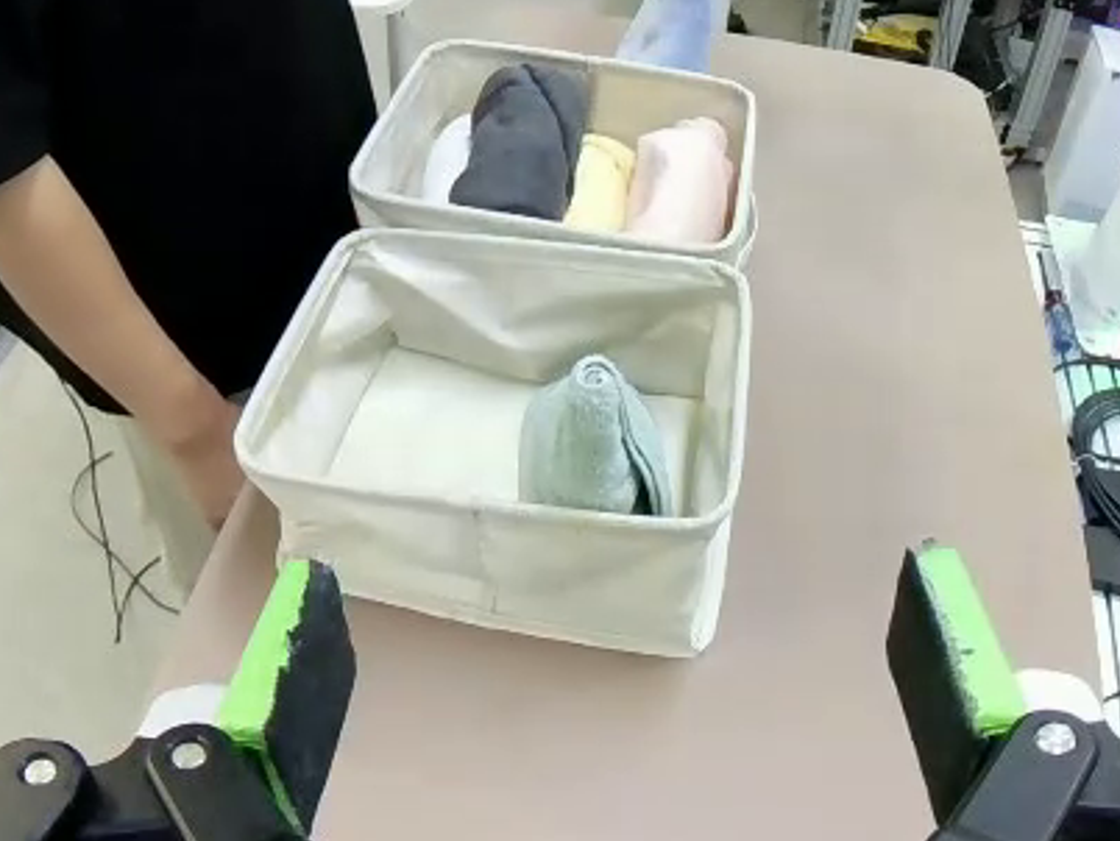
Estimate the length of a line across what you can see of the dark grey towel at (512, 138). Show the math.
True size ~ 8.2 cm
Edges: (473, 130), (577, 153)
Apparent size = sqrt((577 - 473)**2 + (153 - 130)**2) = 107 px
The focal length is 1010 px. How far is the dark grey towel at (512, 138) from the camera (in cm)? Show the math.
Distance from the camera = focal length * true size / apparent size = 1010 * 8.2 / 107 = 77.4 cm
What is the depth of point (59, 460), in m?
1.699
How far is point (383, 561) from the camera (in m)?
0.565
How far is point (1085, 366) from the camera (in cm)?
100.4
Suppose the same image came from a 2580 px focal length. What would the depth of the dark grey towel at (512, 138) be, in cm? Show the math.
Distance from the camera = focal length * true size / apparent size = 2580 * 8.2 / 107 = 197.7 cm
